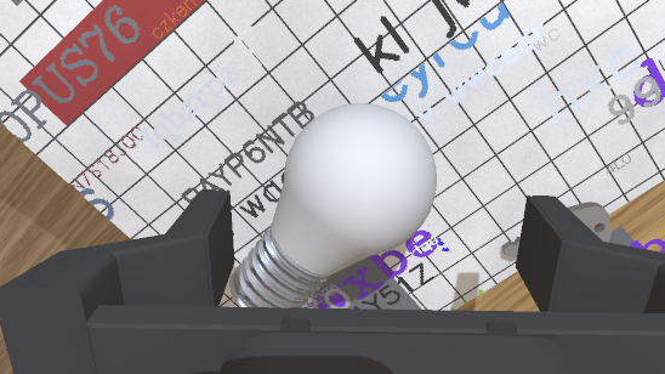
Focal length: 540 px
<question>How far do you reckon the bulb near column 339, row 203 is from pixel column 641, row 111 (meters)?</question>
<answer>0.114 meters.</answer>
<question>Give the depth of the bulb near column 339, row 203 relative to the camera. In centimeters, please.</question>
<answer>14.4 centimeters.</answer>
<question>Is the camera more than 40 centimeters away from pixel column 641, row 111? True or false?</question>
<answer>False.</answer>
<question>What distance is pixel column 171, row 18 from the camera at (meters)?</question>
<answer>0.169 meters.</answer>
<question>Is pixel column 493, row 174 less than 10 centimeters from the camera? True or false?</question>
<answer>False.</answer>
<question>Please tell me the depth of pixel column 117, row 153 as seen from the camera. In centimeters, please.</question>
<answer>18.7 centimeters.</answer>
